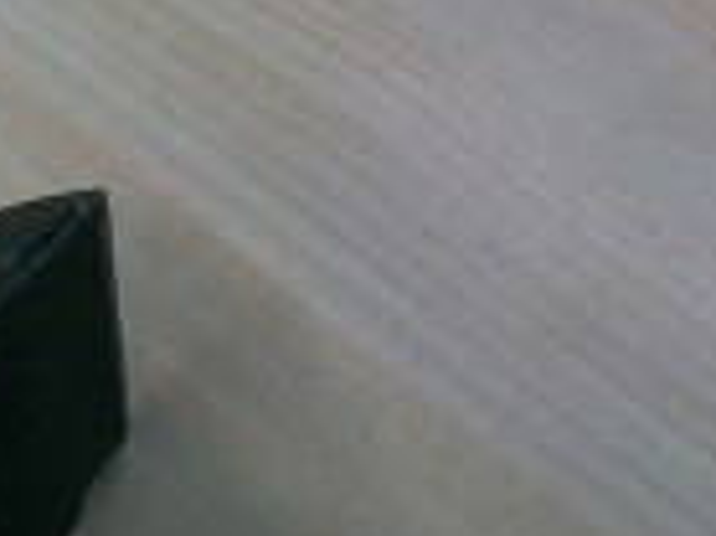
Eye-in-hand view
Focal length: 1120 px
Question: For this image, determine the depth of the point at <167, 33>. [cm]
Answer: 12.1 centimeters

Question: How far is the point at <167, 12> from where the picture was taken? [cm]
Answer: 12.1 centimeters

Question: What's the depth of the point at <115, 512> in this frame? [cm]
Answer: 10.3 centimeters

